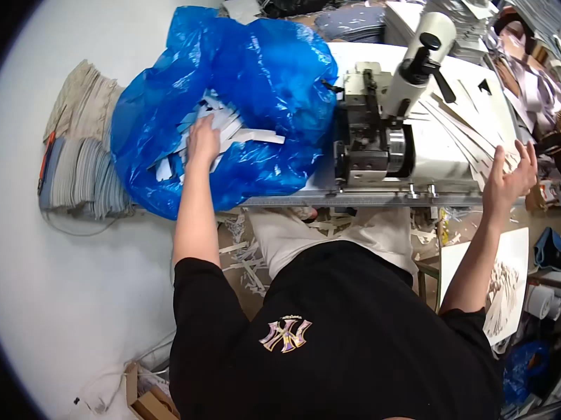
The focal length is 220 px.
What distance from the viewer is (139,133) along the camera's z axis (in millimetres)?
380

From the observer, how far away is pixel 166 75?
1.203 ft

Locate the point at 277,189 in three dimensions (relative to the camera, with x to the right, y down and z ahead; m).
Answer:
(-0.008, -0.048, 0.509)

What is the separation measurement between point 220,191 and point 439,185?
0.55 meters

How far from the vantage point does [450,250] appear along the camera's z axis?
1.910 ft

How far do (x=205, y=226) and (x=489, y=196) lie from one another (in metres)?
0.50

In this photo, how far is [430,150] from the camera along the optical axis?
32.3 centimetres

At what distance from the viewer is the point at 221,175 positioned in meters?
0.53

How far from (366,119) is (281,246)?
419 mm

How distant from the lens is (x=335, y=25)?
0.96 m

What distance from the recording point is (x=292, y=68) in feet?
1.35

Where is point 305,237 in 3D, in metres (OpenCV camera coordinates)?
(0.077, 0.089, 0.676)

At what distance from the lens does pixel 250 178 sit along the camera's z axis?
515 millimetres

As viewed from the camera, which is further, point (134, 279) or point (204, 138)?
point (134, 279)

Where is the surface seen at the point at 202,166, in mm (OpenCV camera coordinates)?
(-166, -90, 430)

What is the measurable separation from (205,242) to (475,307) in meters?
0.52

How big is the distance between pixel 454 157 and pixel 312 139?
0.31m

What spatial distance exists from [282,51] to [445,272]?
85.4 centimetres

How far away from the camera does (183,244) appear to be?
14.20 inches
